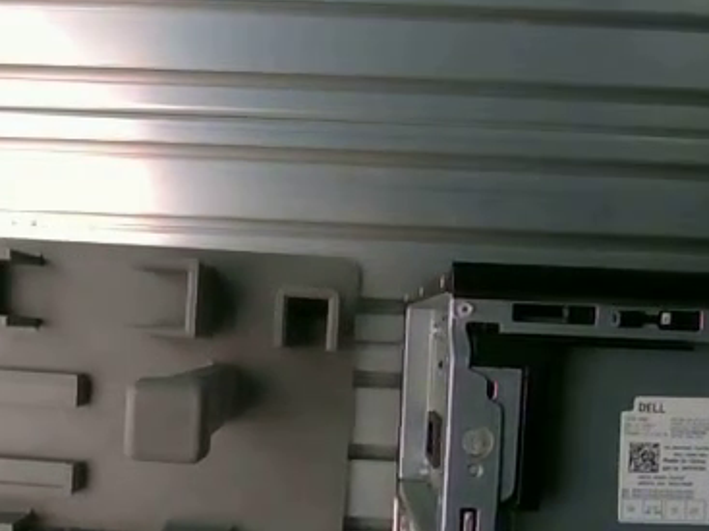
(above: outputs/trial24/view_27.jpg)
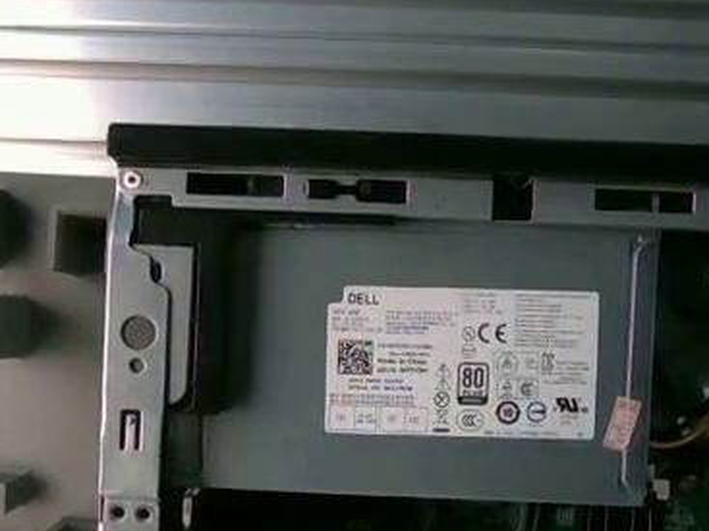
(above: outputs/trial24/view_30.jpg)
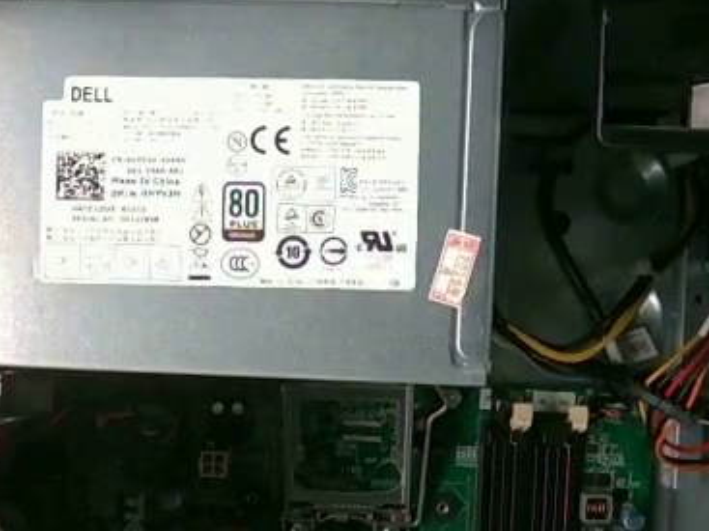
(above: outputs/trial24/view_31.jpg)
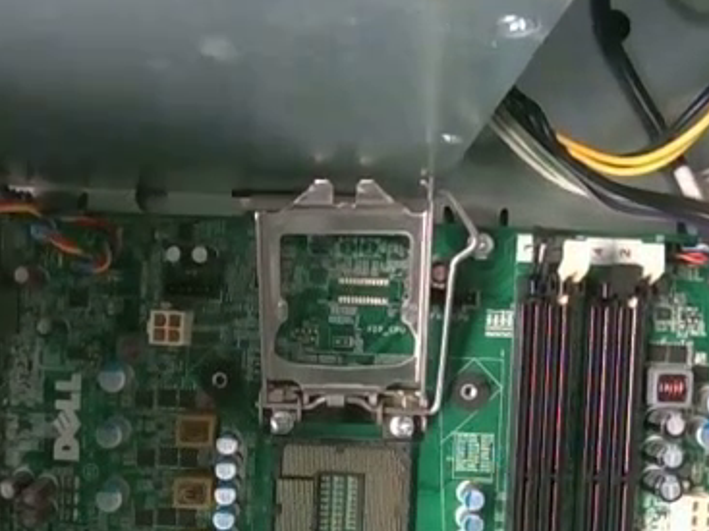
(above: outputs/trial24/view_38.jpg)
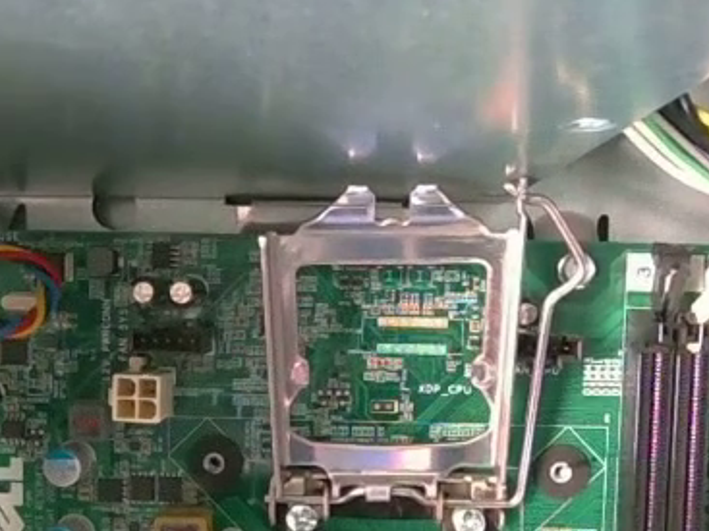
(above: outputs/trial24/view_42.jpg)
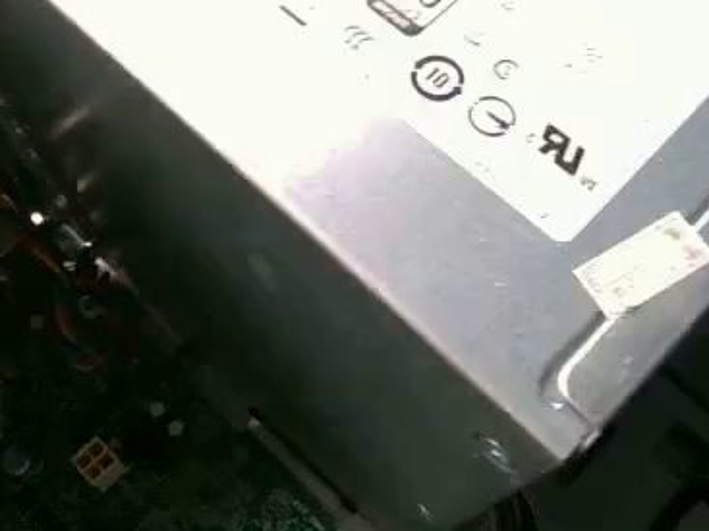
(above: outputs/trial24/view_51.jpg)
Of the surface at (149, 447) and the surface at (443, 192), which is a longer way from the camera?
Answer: The surface at (149, 447).
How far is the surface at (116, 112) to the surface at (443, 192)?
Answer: 5.3 cm.
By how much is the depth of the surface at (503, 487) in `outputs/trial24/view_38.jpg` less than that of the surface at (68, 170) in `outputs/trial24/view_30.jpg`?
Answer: 15.7 cm.
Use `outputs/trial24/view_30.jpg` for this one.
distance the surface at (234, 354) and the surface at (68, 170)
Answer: 21.1 cm.
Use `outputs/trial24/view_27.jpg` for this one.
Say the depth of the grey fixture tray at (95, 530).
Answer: 39.4 cm.
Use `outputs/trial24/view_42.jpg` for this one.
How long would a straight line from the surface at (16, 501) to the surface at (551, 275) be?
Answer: 12.6 cm.
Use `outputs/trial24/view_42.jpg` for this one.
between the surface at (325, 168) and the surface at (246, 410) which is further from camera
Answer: The surface at (246, 410).
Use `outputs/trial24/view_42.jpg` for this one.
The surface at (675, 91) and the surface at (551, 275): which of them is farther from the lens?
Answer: The surface at (551, 275).
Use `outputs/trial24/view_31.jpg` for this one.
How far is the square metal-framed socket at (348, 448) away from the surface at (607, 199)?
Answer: 14.2 cm.
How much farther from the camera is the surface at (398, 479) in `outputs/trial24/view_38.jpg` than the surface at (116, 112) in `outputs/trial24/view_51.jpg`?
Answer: 10.8 cm.
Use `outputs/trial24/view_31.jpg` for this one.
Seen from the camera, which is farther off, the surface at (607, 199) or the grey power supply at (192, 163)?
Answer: The surface at (607, 199).
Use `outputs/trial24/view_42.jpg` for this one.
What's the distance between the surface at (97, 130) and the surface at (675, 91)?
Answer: 7.2 cm.
